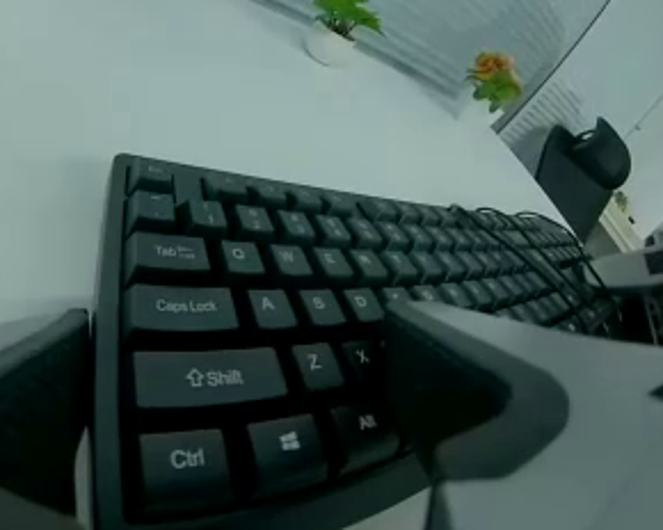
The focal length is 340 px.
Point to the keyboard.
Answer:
(289, 295)

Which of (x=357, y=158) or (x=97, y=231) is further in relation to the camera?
(x=357, y=158)

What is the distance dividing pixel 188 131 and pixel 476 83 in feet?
1.875

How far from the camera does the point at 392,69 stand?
547 mm

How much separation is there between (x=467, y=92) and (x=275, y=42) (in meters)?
0.411

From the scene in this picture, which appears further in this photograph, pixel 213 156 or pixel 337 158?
pixel 337 158

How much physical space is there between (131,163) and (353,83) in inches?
14.42

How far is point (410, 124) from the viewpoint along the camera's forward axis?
0.437 m

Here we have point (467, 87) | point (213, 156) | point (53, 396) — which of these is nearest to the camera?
point (53, 396)

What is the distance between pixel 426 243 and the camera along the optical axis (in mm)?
166

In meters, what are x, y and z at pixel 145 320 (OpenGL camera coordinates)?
(-0.050, -0.018, -0.090)

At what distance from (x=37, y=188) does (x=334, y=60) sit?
353 mm

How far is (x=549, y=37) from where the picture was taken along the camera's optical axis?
0.687 meters

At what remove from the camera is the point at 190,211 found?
11.1cm

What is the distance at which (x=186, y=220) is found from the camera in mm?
111

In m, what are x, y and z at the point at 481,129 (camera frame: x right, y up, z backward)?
(0.323, 0.261, -0.682)

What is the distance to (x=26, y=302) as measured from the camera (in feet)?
0.321

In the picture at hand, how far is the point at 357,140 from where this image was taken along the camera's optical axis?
0.323 m
